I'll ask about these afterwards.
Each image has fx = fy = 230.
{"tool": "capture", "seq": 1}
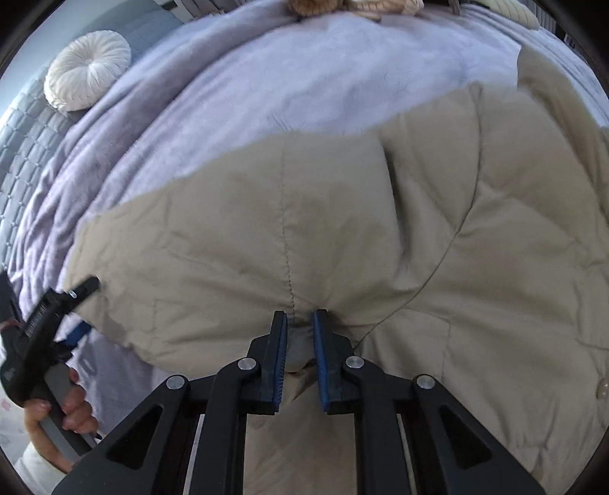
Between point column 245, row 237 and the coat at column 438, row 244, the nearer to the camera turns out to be the coat at column 438, row 244.
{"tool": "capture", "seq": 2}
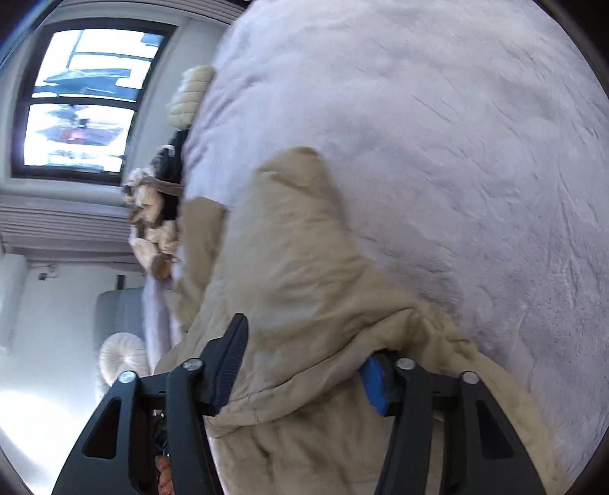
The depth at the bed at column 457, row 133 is 9.6cm.
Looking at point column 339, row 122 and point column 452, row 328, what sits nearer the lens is point column 452, row 328.
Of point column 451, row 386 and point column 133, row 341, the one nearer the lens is point column 451, row 386.
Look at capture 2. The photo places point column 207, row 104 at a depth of 59.2cm.
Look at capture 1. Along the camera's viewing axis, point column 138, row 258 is 15.9cm out.
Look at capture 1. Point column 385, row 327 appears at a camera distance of 10.8cm.
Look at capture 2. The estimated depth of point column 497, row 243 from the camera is 8.4cm.
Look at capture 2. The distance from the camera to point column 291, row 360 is 11.9cm.
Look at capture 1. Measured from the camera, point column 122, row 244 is 17.0cm away.
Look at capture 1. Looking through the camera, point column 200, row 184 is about 16.1cm away.
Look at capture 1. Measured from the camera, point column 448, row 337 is 9.4cm away.
